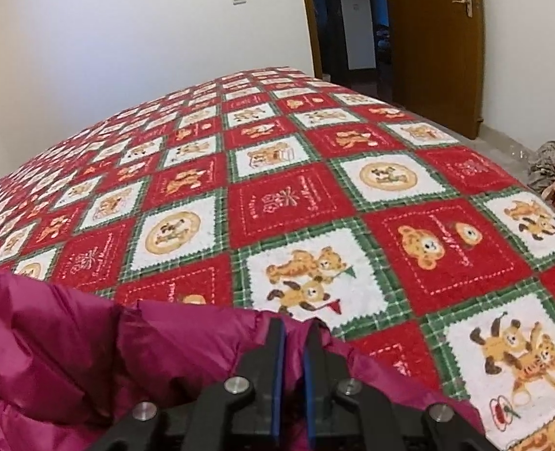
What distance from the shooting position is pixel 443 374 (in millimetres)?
103

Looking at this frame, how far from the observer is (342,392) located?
0.07 m

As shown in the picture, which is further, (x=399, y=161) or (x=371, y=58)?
(x=371, y=58)

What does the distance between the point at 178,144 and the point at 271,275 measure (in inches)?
12.40

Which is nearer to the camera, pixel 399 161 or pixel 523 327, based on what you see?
pixel 523 327

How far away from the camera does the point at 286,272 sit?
0.17 metres

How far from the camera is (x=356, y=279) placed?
0.16 meters

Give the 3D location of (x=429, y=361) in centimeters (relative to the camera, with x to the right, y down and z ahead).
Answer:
(6.8, 5.9, 10.9)

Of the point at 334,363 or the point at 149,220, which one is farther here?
the point at 149,220

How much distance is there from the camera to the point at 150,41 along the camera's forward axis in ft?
4.70

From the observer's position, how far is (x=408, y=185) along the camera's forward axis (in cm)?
22.1

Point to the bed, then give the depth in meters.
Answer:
(300, 213), 0.214 meters

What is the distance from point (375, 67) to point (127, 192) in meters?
3.86

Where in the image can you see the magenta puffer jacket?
(58, 359)

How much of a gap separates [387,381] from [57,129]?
216.8cm

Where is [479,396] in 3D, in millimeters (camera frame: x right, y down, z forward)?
(85, 71, 89)

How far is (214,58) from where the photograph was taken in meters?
1.62

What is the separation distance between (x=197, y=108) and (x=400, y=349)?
1.951 ft

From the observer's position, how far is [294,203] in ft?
0.74
